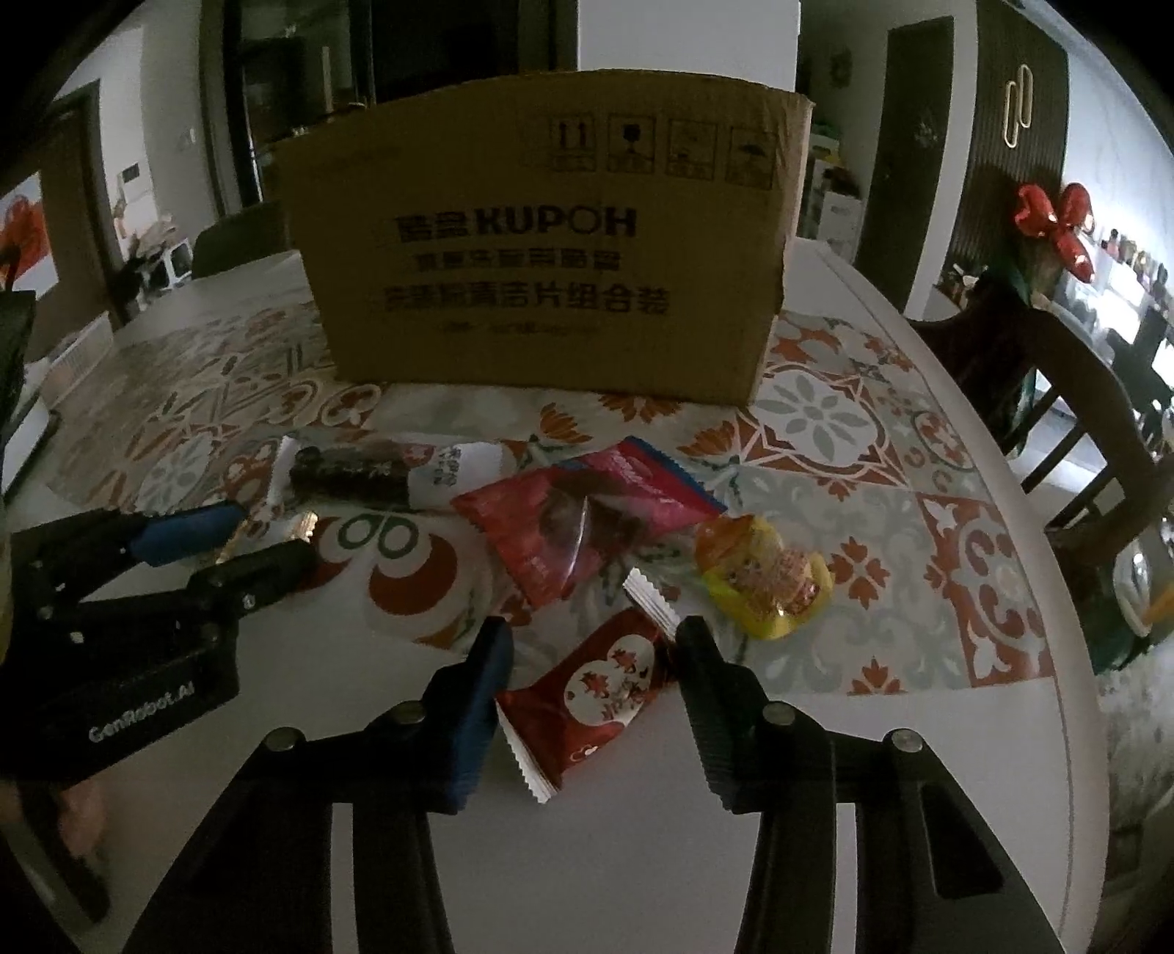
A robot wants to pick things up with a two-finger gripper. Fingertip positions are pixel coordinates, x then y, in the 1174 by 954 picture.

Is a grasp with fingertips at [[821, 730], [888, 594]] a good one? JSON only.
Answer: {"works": false, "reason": "misses"}

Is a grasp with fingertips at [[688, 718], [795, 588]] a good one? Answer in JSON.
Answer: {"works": false, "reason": "finger_hits_object"}

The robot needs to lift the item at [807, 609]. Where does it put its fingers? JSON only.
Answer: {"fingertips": [[712, 654], [785, 536]]}

